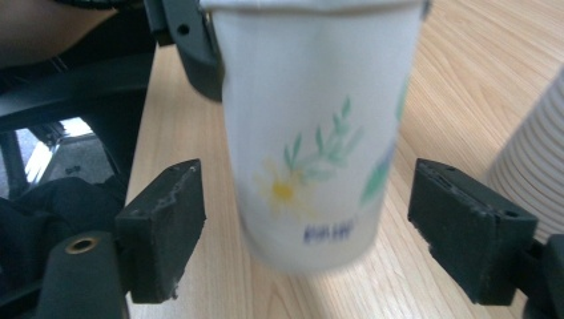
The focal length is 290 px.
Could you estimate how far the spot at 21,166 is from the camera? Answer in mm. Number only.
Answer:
1085
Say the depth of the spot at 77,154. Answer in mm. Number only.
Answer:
1168
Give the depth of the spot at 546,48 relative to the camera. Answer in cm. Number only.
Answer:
31.8
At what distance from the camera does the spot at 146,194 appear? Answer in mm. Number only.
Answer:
75
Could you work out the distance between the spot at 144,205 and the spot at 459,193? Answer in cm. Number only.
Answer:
8.1
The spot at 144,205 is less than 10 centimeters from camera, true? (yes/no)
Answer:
Yes
